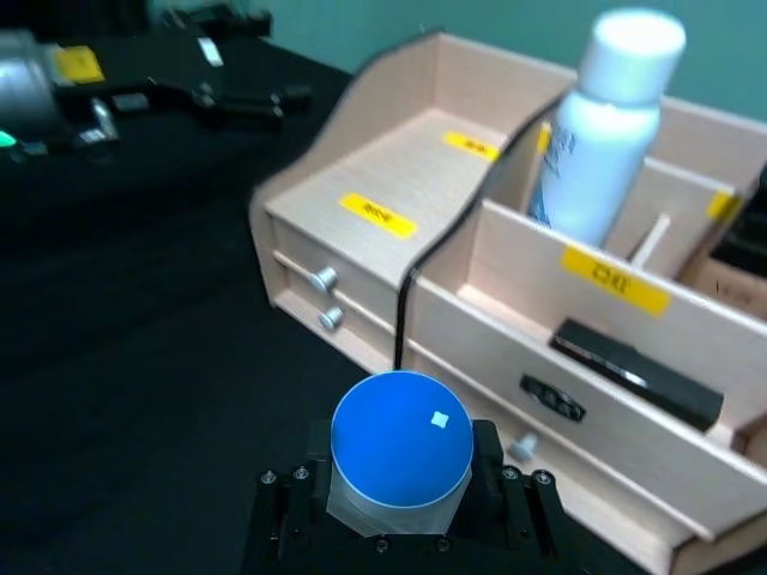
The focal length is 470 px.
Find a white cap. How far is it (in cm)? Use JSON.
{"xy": [635, 48], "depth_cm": 17.8}
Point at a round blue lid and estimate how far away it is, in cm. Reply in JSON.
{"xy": [400, 431], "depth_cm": 15.6}
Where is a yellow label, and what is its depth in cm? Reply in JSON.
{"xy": [374, 212], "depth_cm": 27.5}
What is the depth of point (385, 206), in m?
0.279
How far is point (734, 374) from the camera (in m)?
0.206
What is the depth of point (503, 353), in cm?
21.3
